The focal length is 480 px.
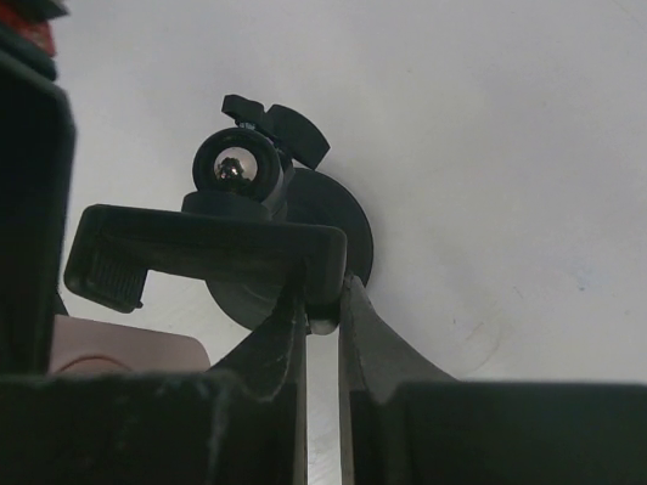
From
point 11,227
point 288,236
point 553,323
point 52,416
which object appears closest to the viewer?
point 52,416

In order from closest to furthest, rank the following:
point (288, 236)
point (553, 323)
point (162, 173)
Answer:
point (288, 236), point (553, 323), point (162, 173)

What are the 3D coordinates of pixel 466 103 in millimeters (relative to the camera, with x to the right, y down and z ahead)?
(98, -95, 323)

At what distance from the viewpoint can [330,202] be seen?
1.028 ft

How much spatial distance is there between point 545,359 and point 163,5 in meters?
0.391

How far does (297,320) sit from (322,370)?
0.208 m

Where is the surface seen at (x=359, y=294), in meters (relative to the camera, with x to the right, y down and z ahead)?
(0.009, 0.014, 0.126)

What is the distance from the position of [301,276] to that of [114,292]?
0.180ft

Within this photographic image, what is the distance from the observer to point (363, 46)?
346 millimetres

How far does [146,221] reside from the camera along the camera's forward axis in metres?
0.128

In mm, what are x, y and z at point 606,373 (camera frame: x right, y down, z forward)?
(165, 77, 274)

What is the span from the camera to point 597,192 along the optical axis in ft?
0.968

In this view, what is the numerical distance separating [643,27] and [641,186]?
0.369 feet

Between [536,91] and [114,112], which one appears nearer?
[536,91]

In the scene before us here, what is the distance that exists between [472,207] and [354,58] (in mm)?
140

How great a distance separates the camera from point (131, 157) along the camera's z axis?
1.195ft

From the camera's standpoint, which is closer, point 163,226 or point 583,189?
point 163,226

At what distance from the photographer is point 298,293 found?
0.125 meters

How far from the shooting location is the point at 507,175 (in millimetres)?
308

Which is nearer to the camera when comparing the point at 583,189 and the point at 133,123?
the point at 583,189

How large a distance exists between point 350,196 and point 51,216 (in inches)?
9.65

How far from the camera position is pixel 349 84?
34.2cm

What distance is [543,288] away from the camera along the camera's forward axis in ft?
0.951
